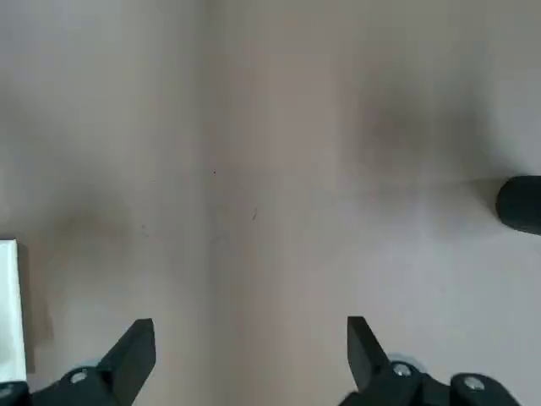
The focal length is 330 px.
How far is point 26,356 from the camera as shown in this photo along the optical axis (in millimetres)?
571

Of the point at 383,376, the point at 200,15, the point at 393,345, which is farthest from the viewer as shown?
the point at 393,345

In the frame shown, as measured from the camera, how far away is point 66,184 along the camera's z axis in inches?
21.59

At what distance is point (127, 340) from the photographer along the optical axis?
0.120 meters

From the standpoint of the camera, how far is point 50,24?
526mm

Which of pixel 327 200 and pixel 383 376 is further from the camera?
pixel 327 200

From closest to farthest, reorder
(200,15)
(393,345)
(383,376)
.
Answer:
(383,376), (200,15), (393,345)

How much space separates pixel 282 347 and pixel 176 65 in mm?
509

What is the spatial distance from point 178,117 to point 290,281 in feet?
1.088

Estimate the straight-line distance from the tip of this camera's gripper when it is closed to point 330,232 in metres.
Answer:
0.413

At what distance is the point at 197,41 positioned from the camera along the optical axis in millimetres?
528

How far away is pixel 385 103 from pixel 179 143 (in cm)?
34.6

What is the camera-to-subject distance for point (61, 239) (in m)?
0.556

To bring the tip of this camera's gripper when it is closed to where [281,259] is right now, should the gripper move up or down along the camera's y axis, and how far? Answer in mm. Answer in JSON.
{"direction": "down", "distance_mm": 39}

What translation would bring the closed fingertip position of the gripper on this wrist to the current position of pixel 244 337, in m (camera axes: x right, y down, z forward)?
(-0.038, 0.178, 0.414)

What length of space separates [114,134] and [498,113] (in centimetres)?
63.7

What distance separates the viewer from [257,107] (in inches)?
21.15

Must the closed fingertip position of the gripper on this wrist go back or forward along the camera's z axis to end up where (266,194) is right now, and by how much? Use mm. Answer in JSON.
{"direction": "forward", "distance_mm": 394}

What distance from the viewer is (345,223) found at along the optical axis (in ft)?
1.814

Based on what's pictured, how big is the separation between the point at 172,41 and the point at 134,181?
0.237 metres

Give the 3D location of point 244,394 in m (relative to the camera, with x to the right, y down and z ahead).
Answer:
(-0.048, 0.338, 0.578)

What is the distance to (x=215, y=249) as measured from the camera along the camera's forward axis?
1.829ft

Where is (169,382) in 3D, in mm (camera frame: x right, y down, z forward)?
(-181, 317, 577)

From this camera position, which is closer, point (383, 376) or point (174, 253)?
point (383, 376)

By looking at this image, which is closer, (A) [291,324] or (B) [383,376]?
(B) [383,376]

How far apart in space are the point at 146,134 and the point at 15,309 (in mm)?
375

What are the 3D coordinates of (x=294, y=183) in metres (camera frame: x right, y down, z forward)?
(0.038, -0.034, 0.548)
